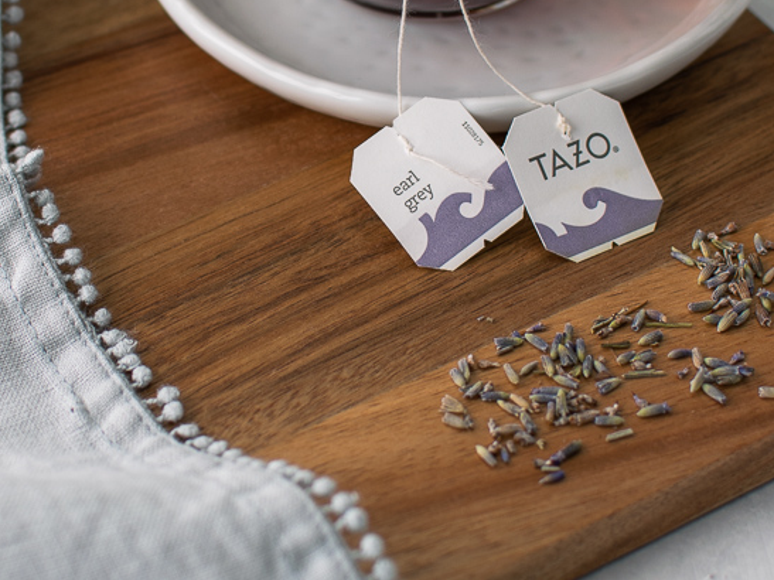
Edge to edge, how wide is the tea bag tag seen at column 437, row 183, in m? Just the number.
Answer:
0.030
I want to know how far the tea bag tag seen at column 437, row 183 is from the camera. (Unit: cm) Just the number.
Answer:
39.1
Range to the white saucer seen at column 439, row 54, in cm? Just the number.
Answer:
42.8
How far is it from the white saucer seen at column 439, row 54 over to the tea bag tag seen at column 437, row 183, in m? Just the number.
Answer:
0.047
